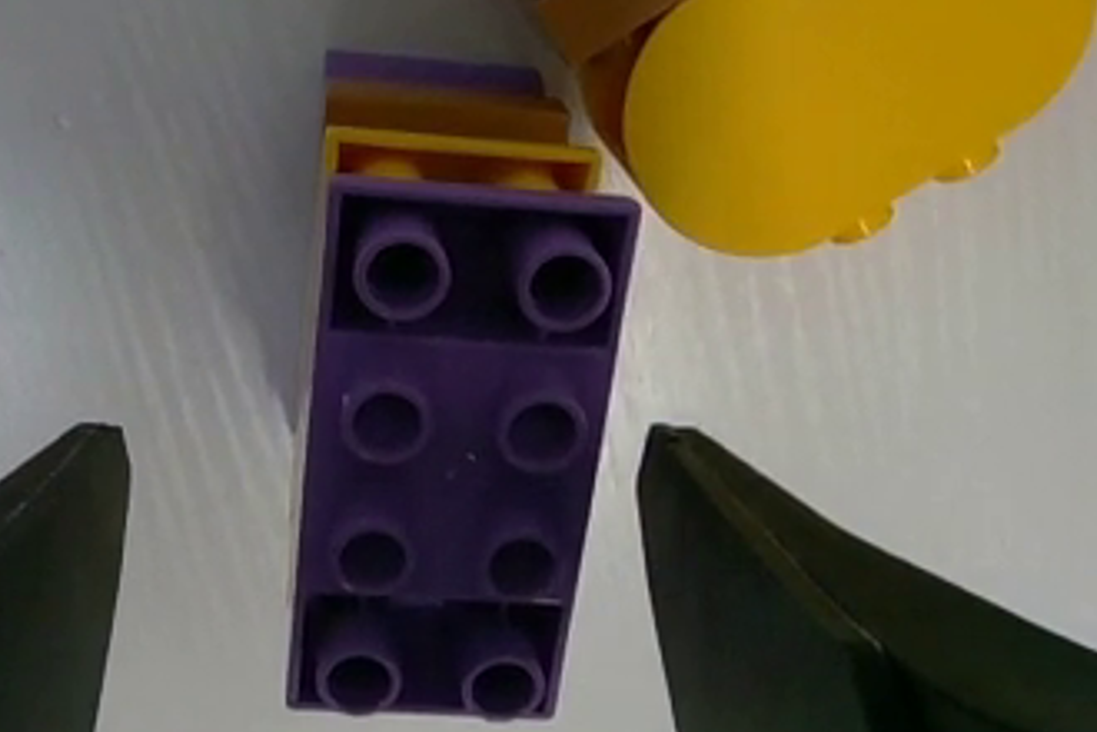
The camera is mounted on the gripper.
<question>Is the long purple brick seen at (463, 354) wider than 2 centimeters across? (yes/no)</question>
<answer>yes</answer>
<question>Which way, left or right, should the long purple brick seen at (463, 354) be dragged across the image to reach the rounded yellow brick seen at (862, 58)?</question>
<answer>right</answer>
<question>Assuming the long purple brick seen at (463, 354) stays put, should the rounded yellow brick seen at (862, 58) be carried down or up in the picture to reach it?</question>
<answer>down</answer>
